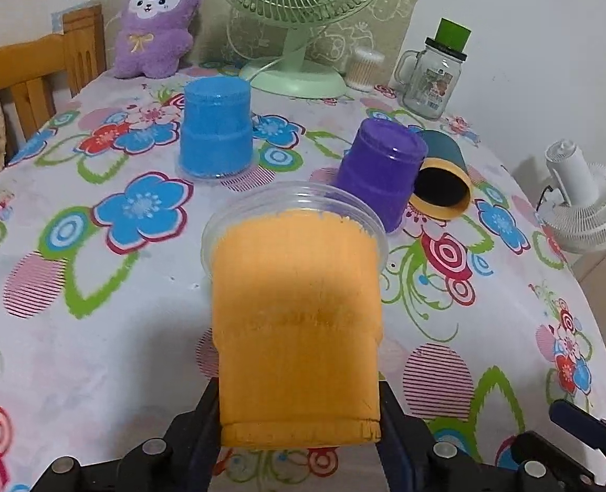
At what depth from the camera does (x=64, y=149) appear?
0.286 metres

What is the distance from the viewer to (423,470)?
61 mm

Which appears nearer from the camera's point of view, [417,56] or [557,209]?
[417,56]

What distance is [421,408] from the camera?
170 mm

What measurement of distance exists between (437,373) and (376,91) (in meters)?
0.533

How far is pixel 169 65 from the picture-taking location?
44.4 centimetres

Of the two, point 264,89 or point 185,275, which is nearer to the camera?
point 185,275

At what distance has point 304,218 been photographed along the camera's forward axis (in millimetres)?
104

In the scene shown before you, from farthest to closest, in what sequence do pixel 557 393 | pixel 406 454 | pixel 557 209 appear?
pixel 557 209 > pixel 557 393 > pixel 406 454

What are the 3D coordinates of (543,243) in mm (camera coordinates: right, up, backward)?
(315, 18, -339)

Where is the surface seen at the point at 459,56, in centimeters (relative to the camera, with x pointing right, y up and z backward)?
(25.3, 32.4, -42.2)

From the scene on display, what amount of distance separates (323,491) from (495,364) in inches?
6.29

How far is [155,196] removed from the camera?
25.0 cm

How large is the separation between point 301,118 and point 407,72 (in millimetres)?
292

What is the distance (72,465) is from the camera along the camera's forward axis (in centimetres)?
5.3

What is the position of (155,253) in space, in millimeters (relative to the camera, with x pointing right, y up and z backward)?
(-103, -2, -212)

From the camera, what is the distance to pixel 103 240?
21.1cm

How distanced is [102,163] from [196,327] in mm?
216

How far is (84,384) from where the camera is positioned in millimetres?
140

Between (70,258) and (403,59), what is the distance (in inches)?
24.83

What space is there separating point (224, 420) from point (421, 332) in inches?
6.51

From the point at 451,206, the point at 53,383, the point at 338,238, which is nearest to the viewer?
the point at 338,238

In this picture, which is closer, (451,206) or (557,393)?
(557,393)
